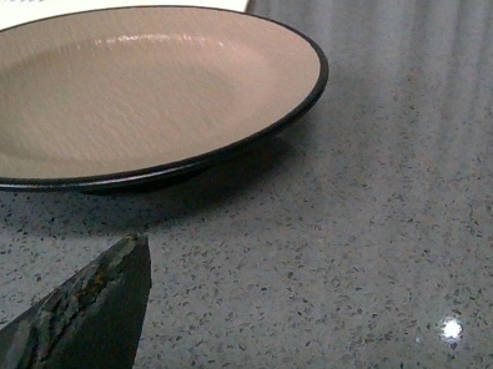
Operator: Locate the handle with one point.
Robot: I'd need a view that shows the handle, and this one doesn't.
